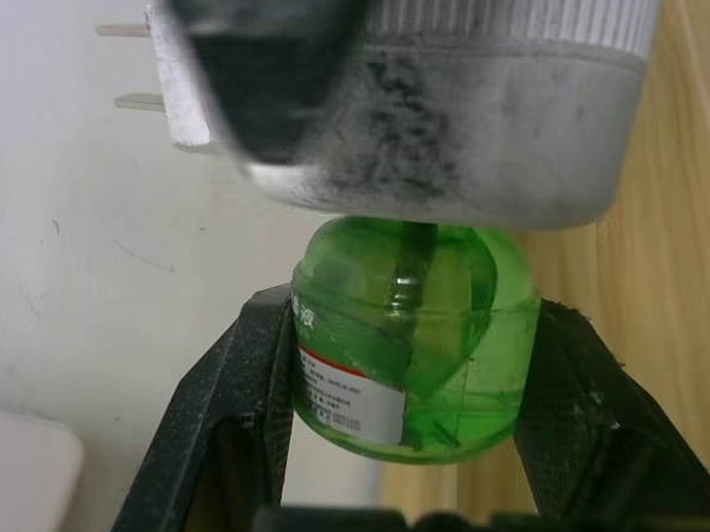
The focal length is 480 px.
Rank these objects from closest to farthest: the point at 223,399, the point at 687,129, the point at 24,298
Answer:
the point at 223,399 → the point at 24,298 → the point at 687,129

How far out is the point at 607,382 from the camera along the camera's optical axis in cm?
6.6

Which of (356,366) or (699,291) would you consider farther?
(699,291)

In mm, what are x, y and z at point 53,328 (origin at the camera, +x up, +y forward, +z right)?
(-25, 192, -121)

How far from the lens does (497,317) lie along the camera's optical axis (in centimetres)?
6.9

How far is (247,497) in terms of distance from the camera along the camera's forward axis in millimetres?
65

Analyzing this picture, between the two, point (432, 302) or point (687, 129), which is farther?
point (687, 129)

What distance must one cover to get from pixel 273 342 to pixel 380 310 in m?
0.018

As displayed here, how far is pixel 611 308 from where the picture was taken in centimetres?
23.6

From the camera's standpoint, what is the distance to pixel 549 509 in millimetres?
70

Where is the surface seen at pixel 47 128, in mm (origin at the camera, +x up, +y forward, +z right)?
(60, 211, -135)

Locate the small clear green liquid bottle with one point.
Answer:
(407, 341)

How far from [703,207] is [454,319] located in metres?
0.224

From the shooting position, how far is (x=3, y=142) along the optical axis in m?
0.198

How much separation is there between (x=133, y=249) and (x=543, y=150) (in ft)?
0.687

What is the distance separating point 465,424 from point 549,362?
1.7 centimetres

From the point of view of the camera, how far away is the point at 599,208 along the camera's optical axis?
0.198ft

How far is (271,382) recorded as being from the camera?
0.066m
